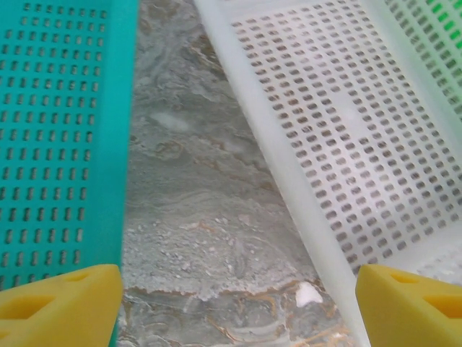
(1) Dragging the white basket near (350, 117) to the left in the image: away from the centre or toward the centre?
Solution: toward the centre
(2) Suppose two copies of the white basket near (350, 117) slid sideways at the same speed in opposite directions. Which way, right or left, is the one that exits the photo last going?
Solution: left
